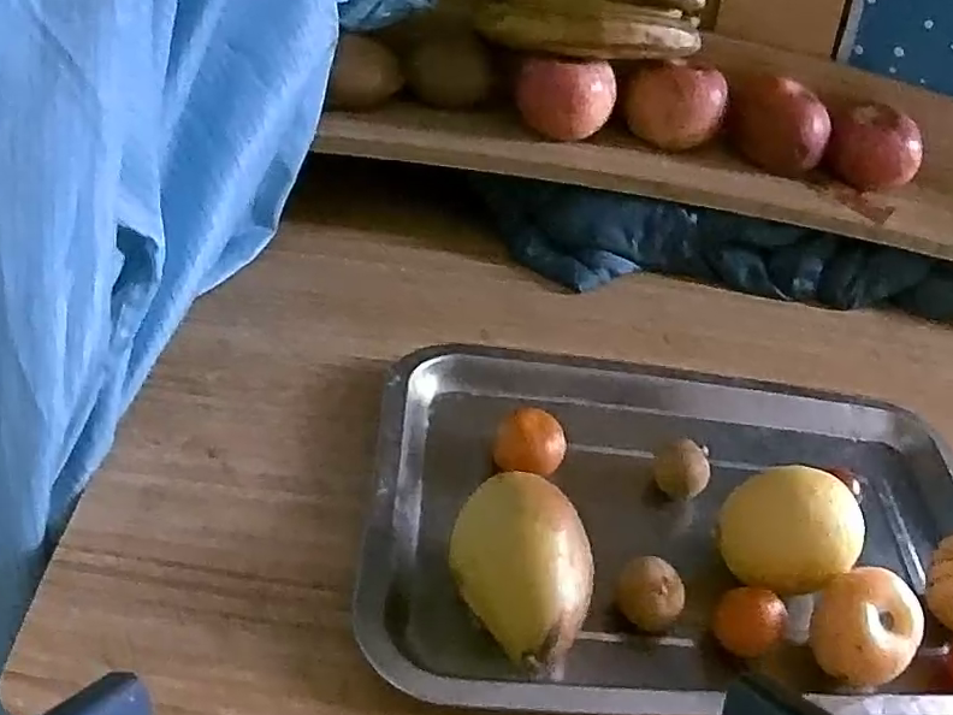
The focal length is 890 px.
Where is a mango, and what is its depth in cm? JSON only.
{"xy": [524, 571], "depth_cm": 30.4}
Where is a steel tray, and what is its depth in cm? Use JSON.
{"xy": [430, 378], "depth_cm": 42.1}
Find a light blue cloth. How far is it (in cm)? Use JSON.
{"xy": [9, 52], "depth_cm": 26.7}
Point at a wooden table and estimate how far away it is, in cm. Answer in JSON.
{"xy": [237, 498], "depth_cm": 36.8}
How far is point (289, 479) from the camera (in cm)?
37.9
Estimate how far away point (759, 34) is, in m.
0.520
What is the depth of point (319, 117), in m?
0.499
